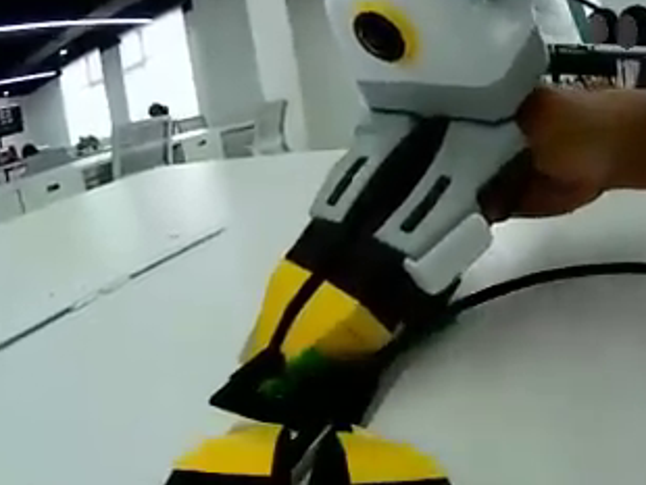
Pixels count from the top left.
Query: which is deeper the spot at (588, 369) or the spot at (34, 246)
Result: The spot at (34, 246).
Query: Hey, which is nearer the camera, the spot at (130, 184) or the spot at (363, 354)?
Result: The spot at (363, 354).
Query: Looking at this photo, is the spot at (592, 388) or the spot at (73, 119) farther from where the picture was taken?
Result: The spot at (73, 119).
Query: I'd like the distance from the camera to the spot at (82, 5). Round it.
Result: ~426 cm.
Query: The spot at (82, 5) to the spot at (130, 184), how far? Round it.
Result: ~508 cm.
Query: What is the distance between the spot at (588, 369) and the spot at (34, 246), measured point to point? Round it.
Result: ~57 cm.
